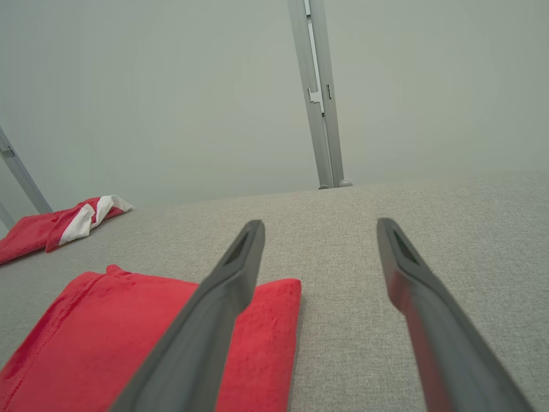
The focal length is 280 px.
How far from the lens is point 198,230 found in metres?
0.44

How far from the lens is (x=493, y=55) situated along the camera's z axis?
0.56m

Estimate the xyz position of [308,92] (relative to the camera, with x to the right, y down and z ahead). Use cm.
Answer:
(8.6, -28.3, 70.2)

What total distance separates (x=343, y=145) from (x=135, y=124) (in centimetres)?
59.4

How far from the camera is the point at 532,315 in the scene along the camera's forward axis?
0.634ft

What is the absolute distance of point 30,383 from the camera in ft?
0.71

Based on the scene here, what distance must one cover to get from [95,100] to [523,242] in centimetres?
101.4

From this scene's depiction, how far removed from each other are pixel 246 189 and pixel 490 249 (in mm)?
685

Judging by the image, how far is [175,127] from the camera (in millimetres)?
828

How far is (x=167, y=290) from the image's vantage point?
10.29 inches

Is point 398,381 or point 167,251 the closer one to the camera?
point 398,381

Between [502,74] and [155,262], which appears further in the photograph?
[502,74]

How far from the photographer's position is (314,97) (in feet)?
2.31

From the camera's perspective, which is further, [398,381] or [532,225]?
[532,225]

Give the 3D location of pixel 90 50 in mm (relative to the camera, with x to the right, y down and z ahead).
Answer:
(-480, -407, 781)

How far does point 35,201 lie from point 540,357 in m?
1.37

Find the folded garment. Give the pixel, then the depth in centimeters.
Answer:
(115, 337), 22.1 centimeters

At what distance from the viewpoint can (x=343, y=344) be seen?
21.7cm
